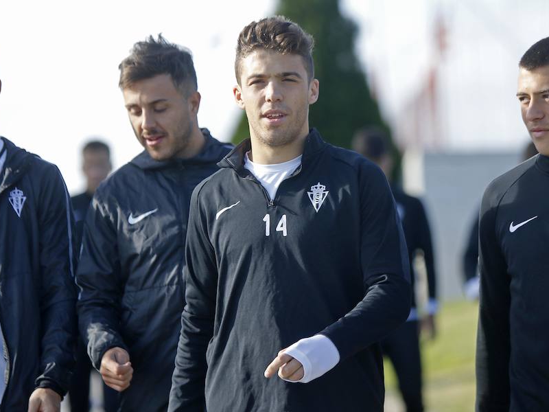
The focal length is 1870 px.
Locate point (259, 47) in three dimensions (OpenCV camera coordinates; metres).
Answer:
(-0.06, -0.66, 7.73)

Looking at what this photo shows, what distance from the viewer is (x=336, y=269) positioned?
7.28 m

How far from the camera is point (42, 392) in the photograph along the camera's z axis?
848 centimetres

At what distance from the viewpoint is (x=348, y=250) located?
24.1 ft

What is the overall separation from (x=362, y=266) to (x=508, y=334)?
51.2 inches

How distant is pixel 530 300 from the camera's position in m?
7.89

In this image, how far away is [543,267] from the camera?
25.7ft

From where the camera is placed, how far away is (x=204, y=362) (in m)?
7.96

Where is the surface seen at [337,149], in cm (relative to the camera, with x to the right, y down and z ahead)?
(26, -24, 784)

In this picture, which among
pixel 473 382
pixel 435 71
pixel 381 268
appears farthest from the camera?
pixel 435 71

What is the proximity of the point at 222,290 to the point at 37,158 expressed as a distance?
209cm

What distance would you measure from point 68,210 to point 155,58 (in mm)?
914

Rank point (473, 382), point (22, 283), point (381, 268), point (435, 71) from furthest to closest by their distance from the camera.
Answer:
1. point (435, 71)
2. point (473, 382)
3. point (22, 283)
4. point (381, 268)

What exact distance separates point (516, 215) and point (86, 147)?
10.0m

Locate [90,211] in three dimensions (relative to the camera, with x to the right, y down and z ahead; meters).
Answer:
(-0.95, 0.03, 9.62)

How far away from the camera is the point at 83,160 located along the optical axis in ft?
57.7

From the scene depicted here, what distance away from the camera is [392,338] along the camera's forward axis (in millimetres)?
15017

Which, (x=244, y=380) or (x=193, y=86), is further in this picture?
(x=193, y=86)

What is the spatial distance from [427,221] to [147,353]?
23.6 ft

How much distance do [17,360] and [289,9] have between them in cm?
4429

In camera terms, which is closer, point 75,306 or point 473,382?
point 75,306

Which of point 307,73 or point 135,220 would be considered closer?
point 307,73

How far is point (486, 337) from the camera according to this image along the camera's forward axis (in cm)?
838
